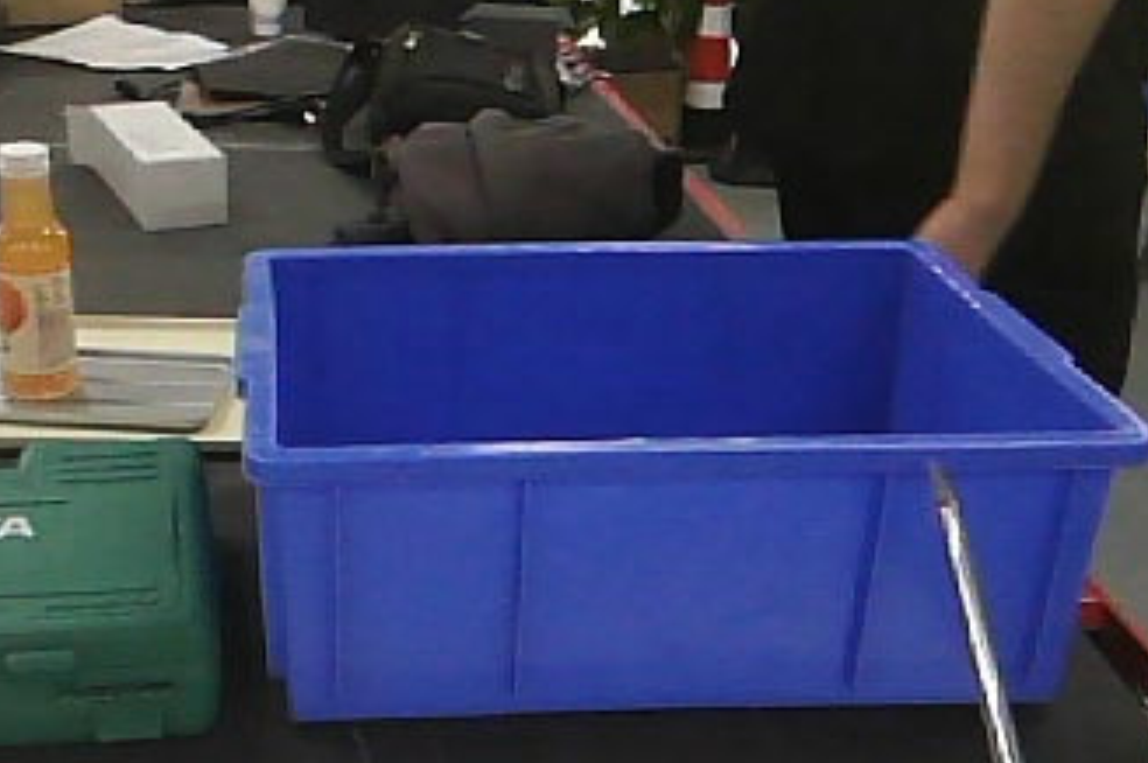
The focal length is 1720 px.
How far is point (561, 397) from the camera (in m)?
1.235
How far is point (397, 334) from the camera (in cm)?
120.0
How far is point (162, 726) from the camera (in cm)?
94.8
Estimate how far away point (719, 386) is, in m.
1.229
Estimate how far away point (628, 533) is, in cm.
92.1
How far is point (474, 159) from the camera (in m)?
1.636
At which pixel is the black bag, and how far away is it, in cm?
(481, 61), 214.9 cm
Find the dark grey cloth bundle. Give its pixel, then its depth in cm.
(495, 173), 160.9 cm
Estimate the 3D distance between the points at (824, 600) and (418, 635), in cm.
22.4
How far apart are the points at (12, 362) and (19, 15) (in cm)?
160.2
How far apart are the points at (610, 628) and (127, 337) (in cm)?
69.1
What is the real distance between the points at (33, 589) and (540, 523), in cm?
28.6
